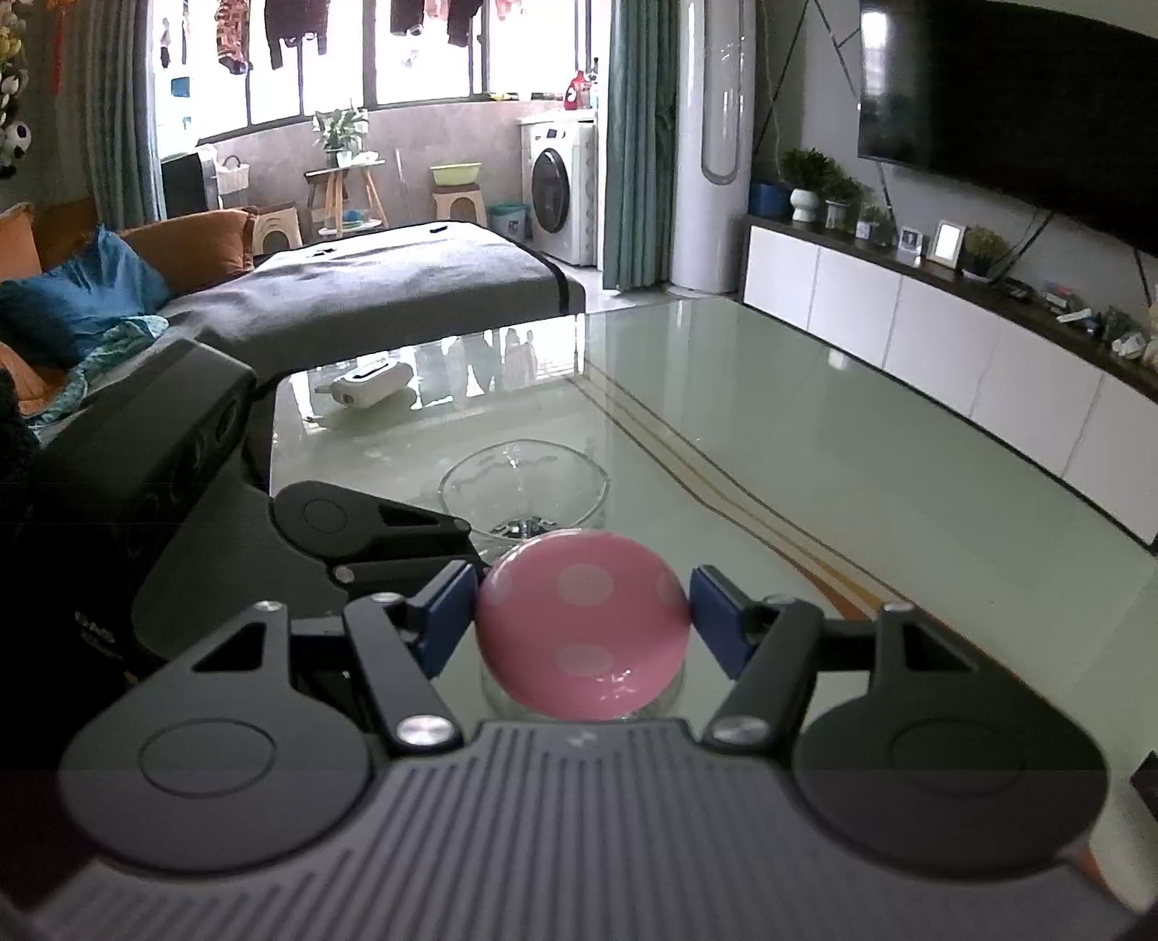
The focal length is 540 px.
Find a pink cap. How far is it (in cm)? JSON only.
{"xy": [580, 619], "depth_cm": 11.8}
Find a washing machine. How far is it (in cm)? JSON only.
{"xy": [564, 151], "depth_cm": 251.4}
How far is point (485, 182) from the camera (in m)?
2.95
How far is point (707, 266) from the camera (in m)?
2.34
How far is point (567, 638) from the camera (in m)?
0.12
